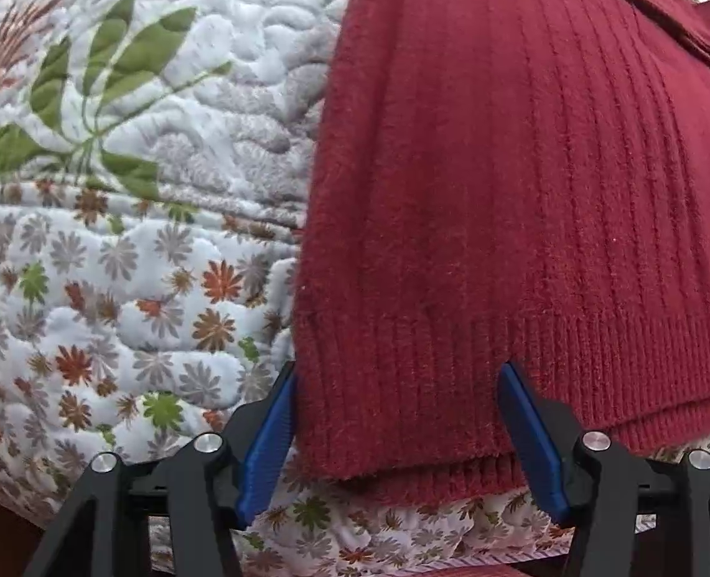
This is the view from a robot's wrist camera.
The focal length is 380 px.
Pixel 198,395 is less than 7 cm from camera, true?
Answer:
No
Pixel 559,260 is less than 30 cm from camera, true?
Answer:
Yes
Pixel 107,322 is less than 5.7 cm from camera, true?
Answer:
No
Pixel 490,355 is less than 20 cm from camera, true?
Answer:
Yes
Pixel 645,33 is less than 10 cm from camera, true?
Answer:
No
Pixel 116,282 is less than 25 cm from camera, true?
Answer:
Yes
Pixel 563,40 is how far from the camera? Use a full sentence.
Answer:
Pixel 563,40 is at a depth of 16.3 cm.
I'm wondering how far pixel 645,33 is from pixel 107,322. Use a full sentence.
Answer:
The distance of pixel 107,322 from pixel 645,33 is about 40.4 cm.
